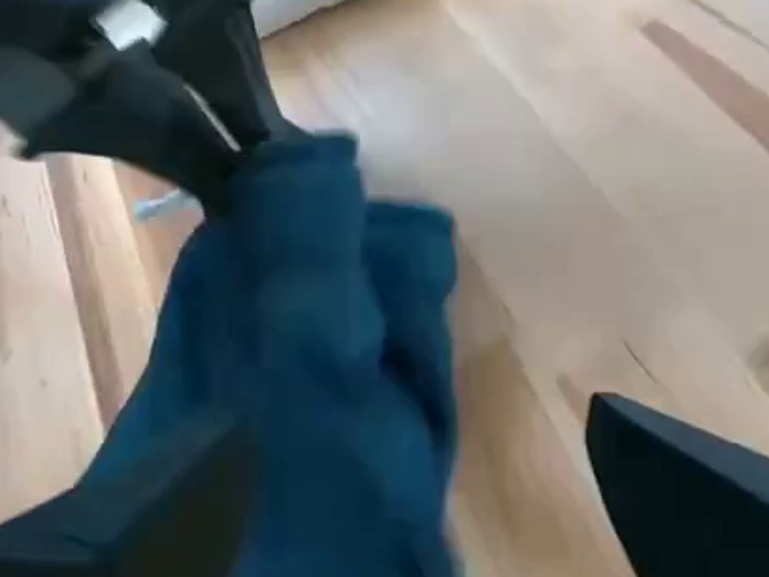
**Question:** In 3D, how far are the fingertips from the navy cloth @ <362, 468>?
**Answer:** Estimated at 6.2 centimeters.

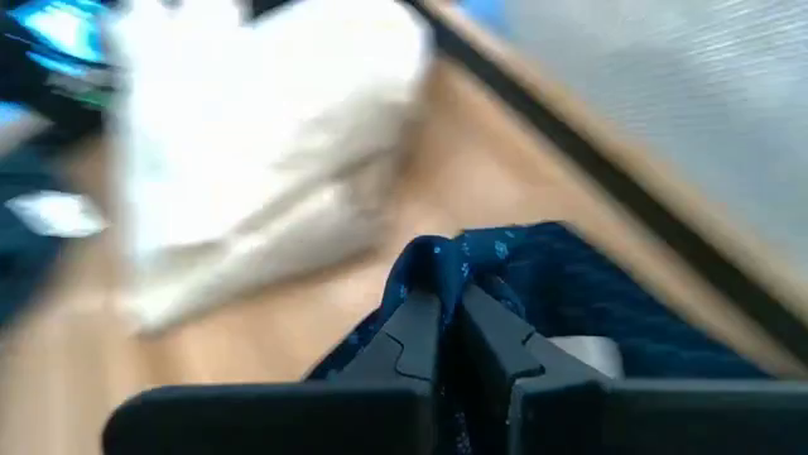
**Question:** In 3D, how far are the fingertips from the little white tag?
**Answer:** Estimated at 44.5 centimeters.

